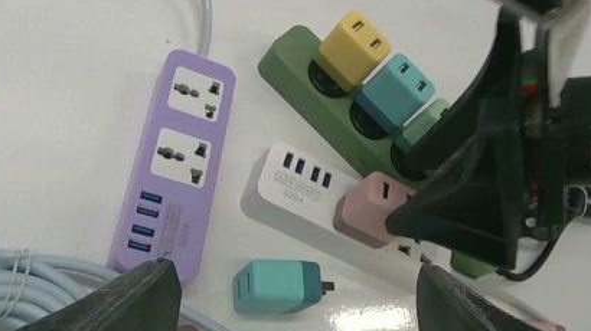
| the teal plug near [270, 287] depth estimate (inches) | 13 |
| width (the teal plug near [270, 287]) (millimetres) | 34 |
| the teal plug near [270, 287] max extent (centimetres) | 6 |
